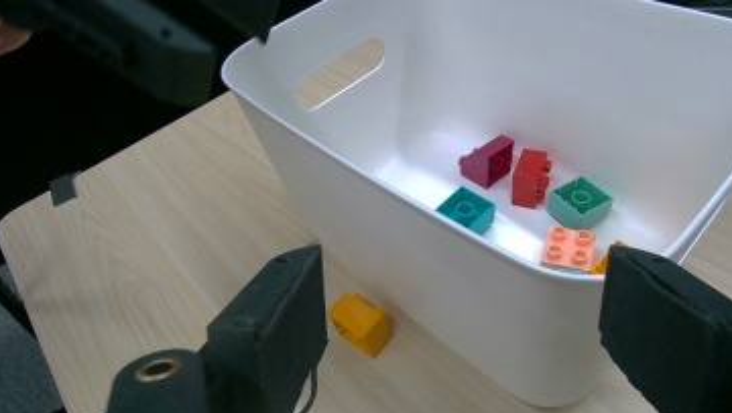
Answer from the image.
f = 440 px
Is less or more of the magenta brick at (x=489, y=159) found on the photo's right half than on its left half? Answer: more
Suppose the arm on whichever side of the frame is closer handles the magenta brick at (x=489, y=159). Is that the right-side arm? Answer: yes
If the pink brick at (x=568, y=247) were moved halfway toward the yellow brick at (x=358, y=324), would it then be right of the yellow brick at (x=358, y=324) in the camera's view? Answer: yes
If you walked around to the far side and faced the camera, would the yellow brick at (x=358, y=324) be on your right or left relative to the pink brick at (x=568, y=247)? Answer: right
